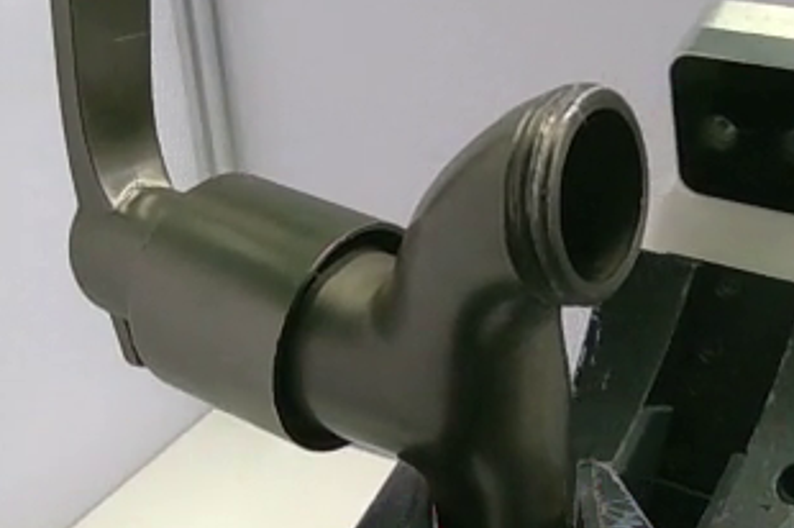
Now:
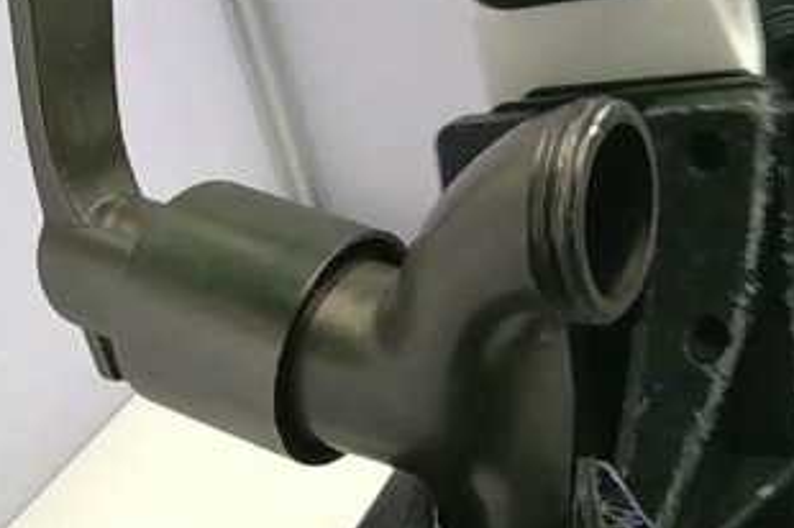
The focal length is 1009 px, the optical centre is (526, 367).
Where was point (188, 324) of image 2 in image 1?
moved
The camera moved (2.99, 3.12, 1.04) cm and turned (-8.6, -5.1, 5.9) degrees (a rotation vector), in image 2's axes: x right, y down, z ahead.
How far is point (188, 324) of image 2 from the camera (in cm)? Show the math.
Same point in image 1: it moved, so can't triangulate
Depth ≈ 11.4 cm
